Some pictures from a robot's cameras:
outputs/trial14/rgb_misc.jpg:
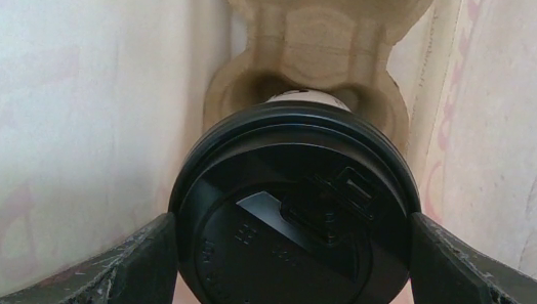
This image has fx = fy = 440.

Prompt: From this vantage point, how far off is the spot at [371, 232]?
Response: The spot at [371, 232] sits about 0.126 metres away.

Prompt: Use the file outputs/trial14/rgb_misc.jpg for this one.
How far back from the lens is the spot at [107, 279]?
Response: Depth: 0.093 metres.

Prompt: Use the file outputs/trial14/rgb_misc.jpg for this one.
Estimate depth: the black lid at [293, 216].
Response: Looks like 0.127 metres.

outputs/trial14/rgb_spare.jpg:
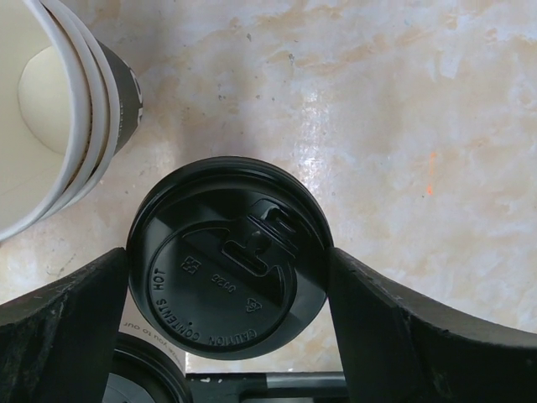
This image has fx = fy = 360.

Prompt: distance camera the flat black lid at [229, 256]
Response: Looks like 0.136 metres.

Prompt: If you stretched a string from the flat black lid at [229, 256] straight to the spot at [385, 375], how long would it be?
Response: Roughly 0.066 metres in a straight line.

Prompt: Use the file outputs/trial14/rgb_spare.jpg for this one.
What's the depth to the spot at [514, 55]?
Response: I'd say 0.254 metres.

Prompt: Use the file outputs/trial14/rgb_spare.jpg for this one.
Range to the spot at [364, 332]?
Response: Its depth is about 0.106 metres.

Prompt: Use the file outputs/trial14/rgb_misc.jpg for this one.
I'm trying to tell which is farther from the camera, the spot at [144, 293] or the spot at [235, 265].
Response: The spot at [235, 265] lies farther out.

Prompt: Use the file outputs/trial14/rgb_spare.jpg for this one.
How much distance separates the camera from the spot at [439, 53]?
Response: The camera is 0.248 metres from the spot at [439, 53].

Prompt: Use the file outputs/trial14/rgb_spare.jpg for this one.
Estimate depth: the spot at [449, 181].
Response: Around 0.274 metres.

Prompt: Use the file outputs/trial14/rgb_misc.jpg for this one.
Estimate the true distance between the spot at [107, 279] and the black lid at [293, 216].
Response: 0.054 metres or so.

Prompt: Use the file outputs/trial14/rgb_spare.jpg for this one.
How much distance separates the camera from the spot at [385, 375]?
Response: Estimated at 0.092 metres.

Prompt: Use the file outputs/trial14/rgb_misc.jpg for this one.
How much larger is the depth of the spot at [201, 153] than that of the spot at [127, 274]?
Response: My estimate is 0.035 metres.

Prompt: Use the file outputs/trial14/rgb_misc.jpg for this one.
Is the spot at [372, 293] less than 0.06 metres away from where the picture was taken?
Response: No

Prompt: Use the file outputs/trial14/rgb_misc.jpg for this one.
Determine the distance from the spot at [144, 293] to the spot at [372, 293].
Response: Looks like 0.066 metres.

